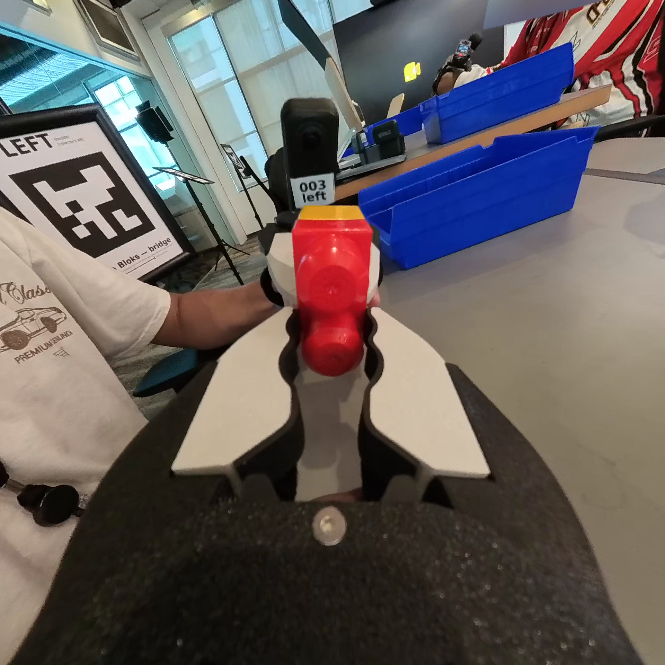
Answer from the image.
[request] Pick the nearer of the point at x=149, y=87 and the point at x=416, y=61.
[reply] point at x=416, y=61
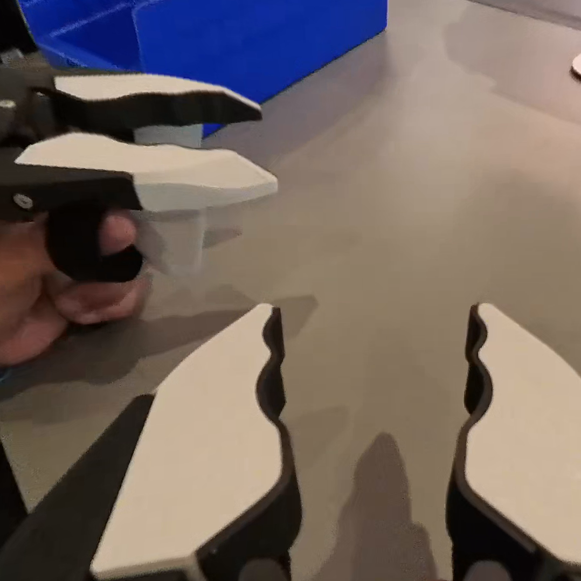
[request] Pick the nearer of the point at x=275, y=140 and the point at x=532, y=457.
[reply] point at x=532, y=457
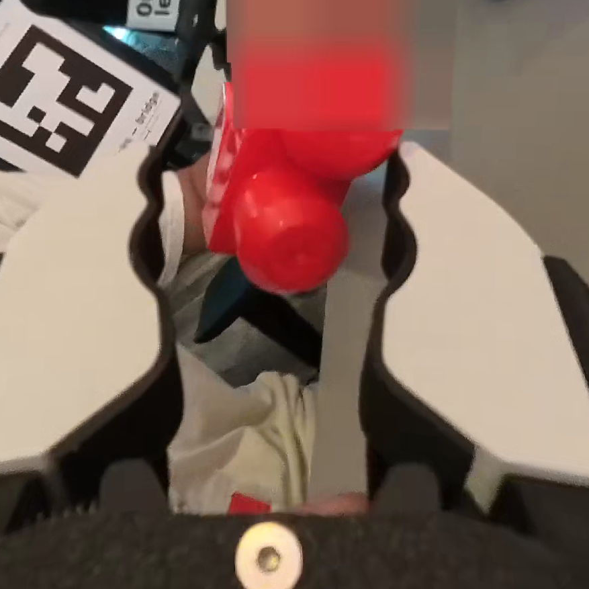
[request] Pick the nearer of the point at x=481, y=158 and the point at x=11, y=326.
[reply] point at x=11, y=326
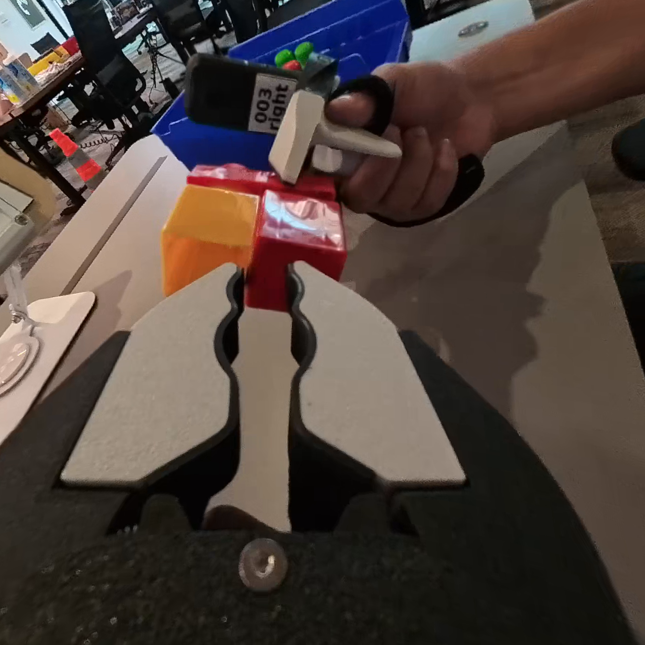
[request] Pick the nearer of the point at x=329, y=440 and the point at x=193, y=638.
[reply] point at x=193, y=638
